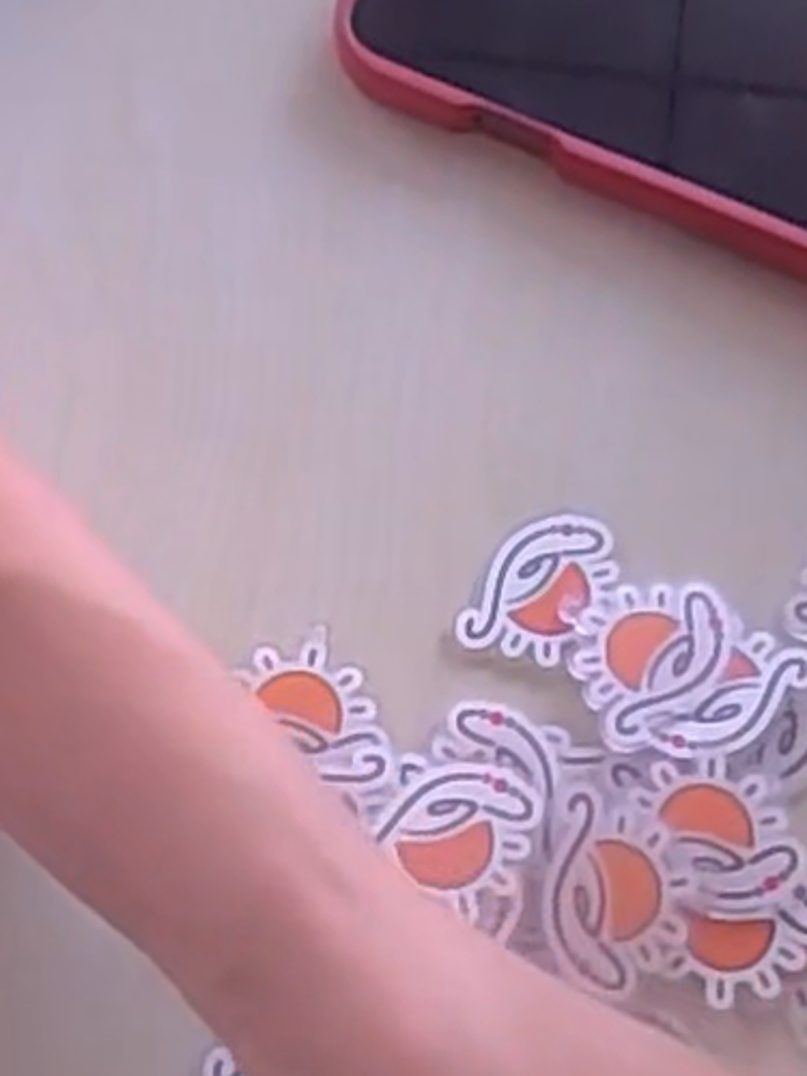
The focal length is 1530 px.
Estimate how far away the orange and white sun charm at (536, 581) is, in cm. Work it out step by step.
Endpoints: (591, 517), (496, 652)
Actual size ~ 3.5 cm
Size in the image = sqrt((591 - 496)**2 + (652 - 517)**2) = 165 px
Distance from the camera = focal length * actual size / size in the image = 1530 * 3.5 / 165 = 32.5 cm
